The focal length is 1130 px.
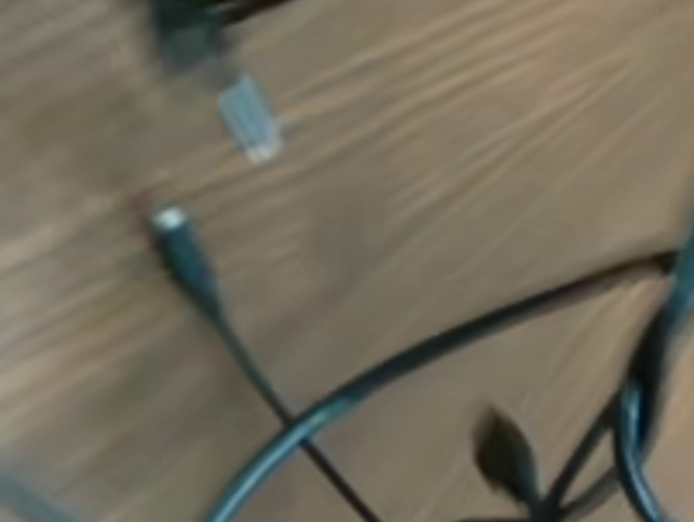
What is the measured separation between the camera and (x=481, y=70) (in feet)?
1.74

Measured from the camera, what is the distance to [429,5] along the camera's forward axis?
513 mm

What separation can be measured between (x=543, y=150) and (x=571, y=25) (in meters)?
0.08

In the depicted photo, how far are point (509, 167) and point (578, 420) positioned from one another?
0.13 metres

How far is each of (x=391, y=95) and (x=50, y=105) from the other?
161 mm

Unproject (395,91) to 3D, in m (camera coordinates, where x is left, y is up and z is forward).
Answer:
(-0.022, 0.074, 0.490)

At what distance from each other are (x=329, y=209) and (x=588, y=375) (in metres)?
0.17

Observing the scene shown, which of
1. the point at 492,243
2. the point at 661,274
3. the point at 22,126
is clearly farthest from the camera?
the point at 661,274

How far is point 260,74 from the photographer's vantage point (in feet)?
1.45

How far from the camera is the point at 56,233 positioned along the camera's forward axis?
375 mm

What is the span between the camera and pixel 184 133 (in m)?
0.41

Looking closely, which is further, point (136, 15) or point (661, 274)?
point (661, 274)

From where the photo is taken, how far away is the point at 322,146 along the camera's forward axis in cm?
45.8

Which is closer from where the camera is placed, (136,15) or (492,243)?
(136,15)

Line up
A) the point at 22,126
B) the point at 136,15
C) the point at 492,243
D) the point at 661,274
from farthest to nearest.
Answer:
the point at 661,274
the point at 492,243
the point at 136,15
the point at 22,126

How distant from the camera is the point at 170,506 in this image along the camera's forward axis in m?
0.39

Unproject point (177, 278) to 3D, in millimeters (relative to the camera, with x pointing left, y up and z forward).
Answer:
(59, -6, 403)

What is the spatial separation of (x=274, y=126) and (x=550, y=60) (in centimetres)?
19.1

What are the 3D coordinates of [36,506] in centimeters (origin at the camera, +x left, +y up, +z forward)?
(9.5, -7.6, 35.7)

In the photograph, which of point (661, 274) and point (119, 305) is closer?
point (119, 305)

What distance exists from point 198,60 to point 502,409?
0.675 feet

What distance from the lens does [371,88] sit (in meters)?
0.48

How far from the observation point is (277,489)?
418mm
